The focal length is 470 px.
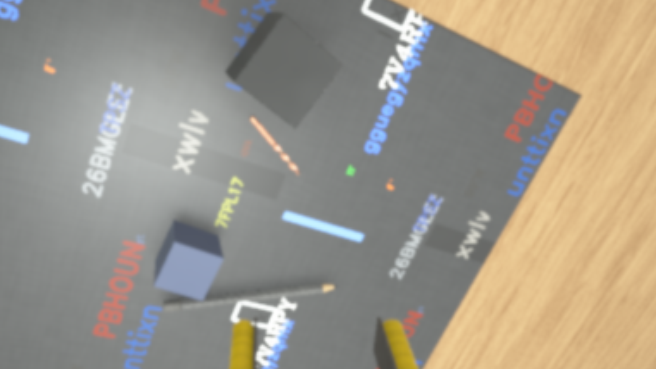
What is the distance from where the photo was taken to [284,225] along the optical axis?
1.091ft

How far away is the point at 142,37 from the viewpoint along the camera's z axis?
0.859 feet

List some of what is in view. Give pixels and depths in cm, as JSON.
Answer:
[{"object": "pencil", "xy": [245, 297], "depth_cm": 33.5}, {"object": "cube", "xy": [188, 261], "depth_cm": 28.3}, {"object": "block", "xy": [283, 68], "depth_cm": 25.1}]

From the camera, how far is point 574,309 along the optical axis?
1563 mm

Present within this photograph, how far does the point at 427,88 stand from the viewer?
33.1cm

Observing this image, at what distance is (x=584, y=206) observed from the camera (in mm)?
1419

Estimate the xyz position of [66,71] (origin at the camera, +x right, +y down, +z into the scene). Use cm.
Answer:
(-14.9, -6.4, 25.5)

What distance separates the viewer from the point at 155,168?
0.950 feet

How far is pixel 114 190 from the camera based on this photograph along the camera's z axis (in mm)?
286

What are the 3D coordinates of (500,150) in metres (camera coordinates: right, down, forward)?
(0.125, -0.024, 0.368)

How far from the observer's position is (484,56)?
0.336 meters
